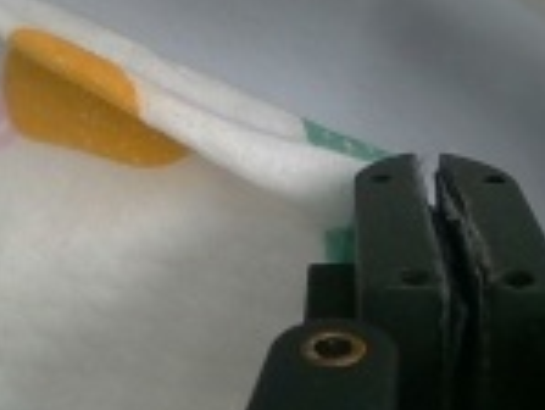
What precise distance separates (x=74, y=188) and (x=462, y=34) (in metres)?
0.11

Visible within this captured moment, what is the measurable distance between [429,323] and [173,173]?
0.246 feet

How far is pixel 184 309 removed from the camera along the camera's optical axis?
12.7 centimetres

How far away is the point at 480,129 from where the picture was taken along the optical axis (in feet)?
0.62

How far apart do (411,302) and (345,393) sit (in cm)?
1.6

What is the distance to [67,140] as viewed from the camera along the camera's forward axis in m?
0.14

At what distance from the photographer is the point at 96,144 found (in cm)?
14.6

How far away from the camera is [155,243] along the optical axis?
13.7 centimetres

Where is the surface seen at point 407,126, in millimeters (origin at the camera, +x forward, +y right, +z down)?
(180, 31, -18)

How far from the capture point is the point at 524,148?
0.19 metres

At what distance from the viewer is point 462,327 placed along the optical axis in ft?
0.28

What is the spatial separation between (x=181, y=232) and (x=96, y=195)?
1.8 centimetres

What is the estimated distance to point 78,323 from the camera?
0.433ft

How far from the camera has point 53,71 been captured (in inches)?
5.81

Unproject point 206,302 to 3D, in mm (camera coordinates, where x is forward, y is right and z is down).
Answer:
(129, -10, 15)

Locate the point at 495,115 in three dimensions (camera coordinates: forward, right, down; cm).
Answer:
(19.4, 5.6, -2.3)

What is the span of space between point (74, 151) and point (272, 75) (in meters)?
0.05

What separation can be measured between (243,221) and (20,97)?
0.148 feet
